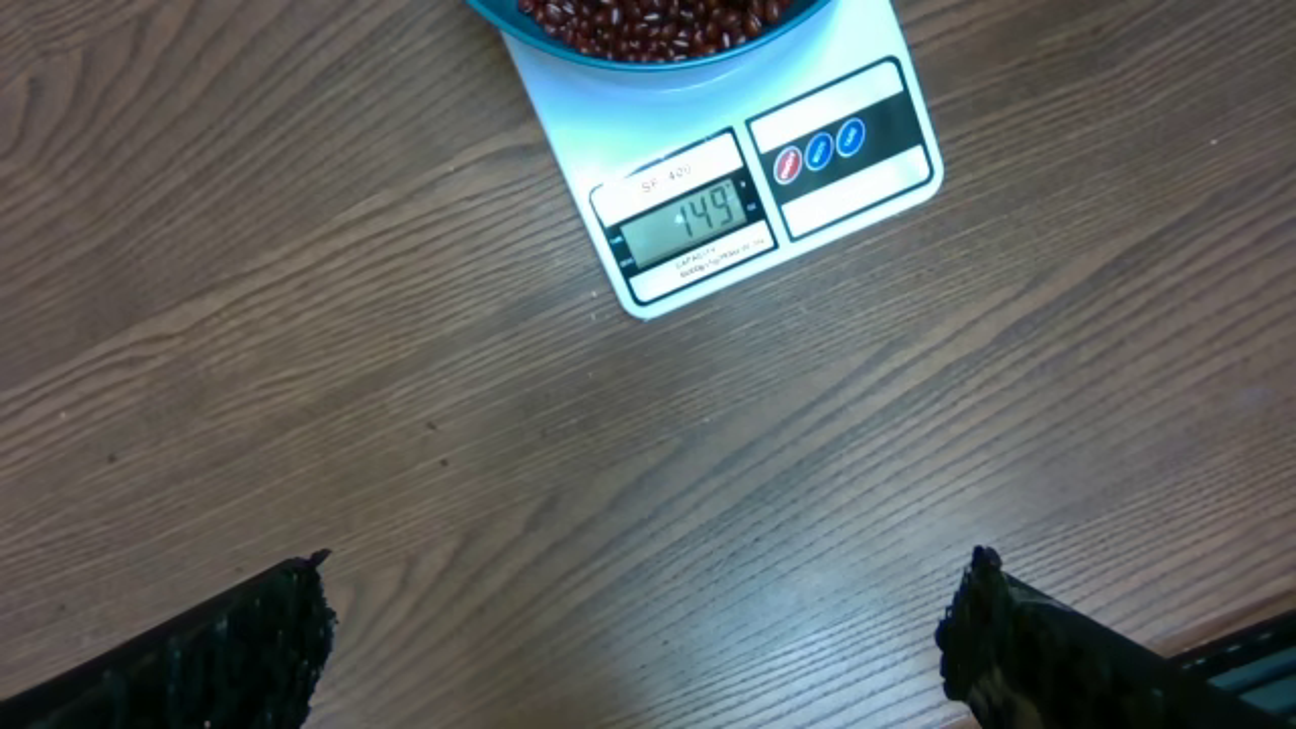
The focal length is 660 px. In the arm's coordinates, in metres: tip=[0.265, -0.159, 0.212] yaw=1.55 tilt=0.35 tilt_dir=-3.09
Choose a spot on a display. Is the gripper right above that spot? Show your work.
Display: at (699, 215)
Where the gripper would land: (659, 389)
Offset right in the picture ~ 0.017 m
Offset up in the picture ~ 0.079 m
Picture right, in the arm's axes = (cos(yaw), sin(yaw)) = (cos(1.55), sin(1.55)) = (0.021, 1.000)
Picture up, in the arm's axes = (-sin(yaw), cos(yaw)) = (-1.000, 0.021)
Move = offset right * picture right + offset up * picture up = 0.017 * (0.021, 1.000) + 0.079 * (-1.000, 0.021) = (-0.079, 0.019) m
New position = tip + move = (0.265, -0.159) + (-0.079, 0.019) = (0.186, -0.140) m
Length of the move = sqrt((-0.079)**2 + 0.019**2) = 0.081 m
Lined up (within 0.02 m)? 0.081 >= 0.02, so no
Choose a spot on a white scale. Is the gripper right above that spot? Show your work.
White scale: at (740, 158)
Where the gripper would land: (659, 389)
Offset right in the picture ~ 0.034 m
Offset up in the picture ~ 0.104 m
Picture right, in the arm's axes = (cos(yaw), sin(yaw)) = (cos(1.55), sin(1.55)) = (0.021, 1.000)
Picture up, in the arm's axes = (-sin(yaw), cos(yaw)) = (-1.000, 0.021)
Move = offset right * picture right + offset up * picture up = 0.034 * (0.021, 1.000) + 0.104 * (-1.000, 0.021) = (-0.103, 0.036) m
New position = tip + move = (0.265, -0.159) + (-0.103, 0.036) = (0.162, -0.123) m
Length of the move = sqrt((-0.103)**2 + 0.036**2) = 0.109 m
Lined up (within 0.02 m)? 0.109 >= 0.02, so no
